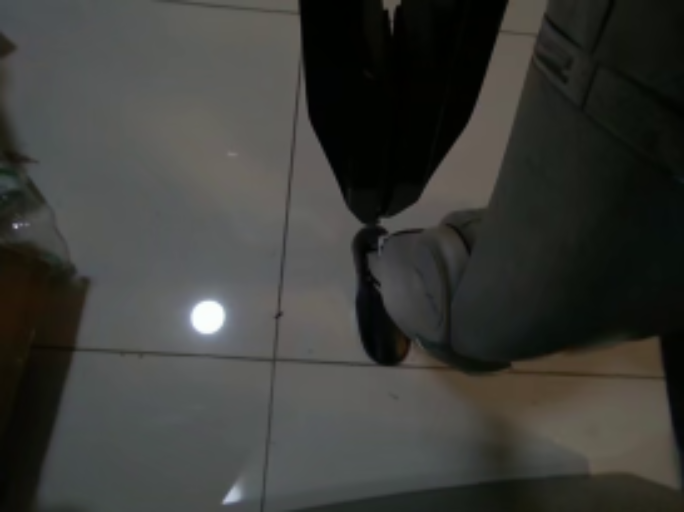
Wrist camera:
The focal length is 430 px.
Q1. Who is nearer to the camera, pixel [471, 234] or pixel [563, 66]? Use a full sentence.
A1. Of pixel [471, 234] and pixel [563, 66], the camera is closer to pixel [563, 66].

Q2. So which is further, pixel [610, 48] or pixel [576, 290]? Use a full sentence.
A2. Seen from the camera, of pixel [610, 48] and pixel [576, 290] the further one is pixel [576, 290].

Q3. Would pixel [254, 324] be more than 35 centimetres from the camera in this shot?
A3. yep

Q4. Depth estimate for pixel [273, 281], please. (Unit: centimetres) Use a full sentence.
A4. Pixel [273, 281] appears at a camera distance of 58.1 centimetres.

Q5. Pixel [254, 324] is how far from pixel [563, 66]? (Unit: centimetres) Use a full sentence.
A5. The distance from pixel [563, 66] to pixel [254, 324] is 50.8 centimetres.

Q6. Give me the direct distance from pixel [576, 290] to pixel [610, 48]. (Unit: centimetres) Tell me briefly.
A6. Straight-line distance, pixel [576, 290] to pixel [610, 48]: 7.3 centimetres.

